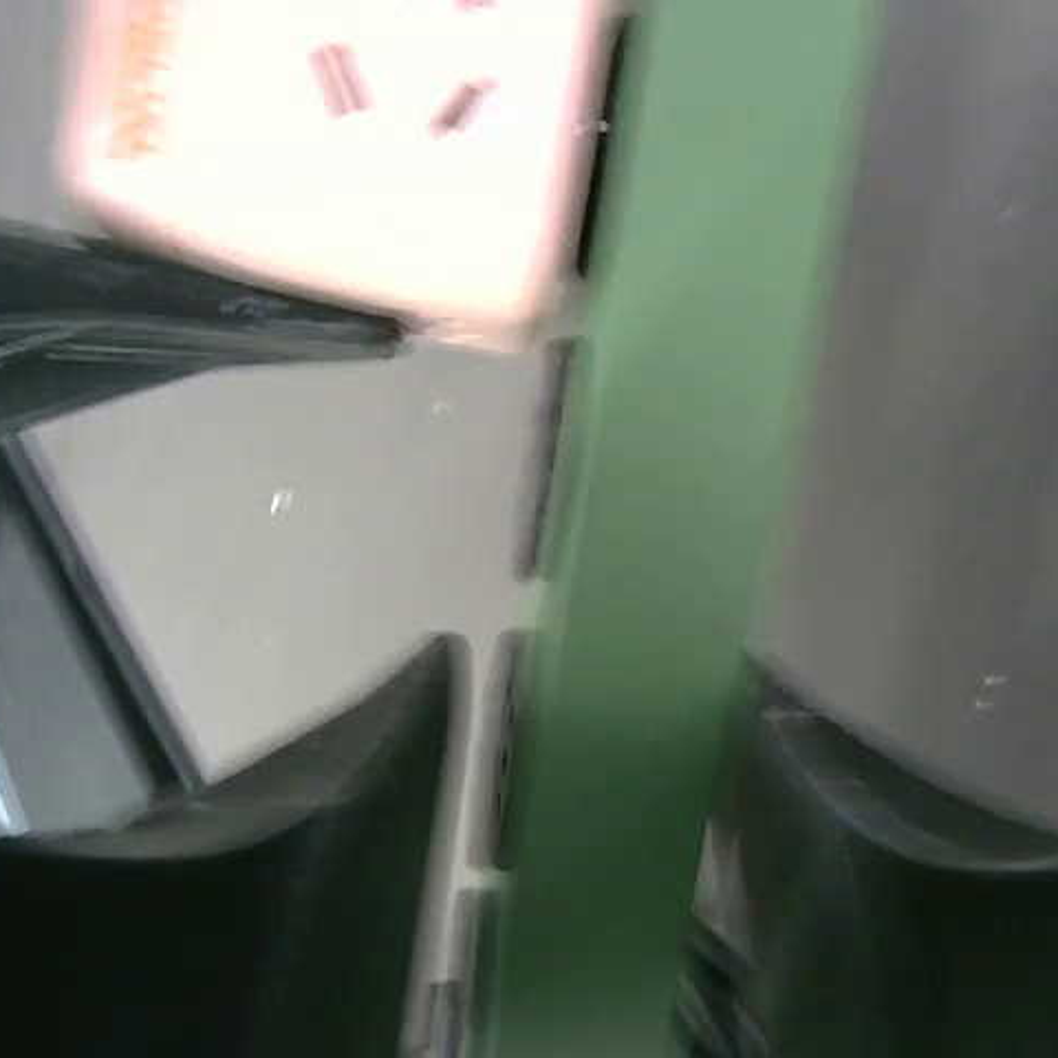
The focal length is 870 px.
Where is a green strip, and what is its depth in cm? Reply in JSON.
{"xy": [741, 120], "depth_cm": 9.4}
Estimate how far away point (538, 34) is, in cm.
9.2
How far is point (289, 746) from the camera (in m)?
0.097
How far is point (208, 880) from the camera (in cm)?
5.1
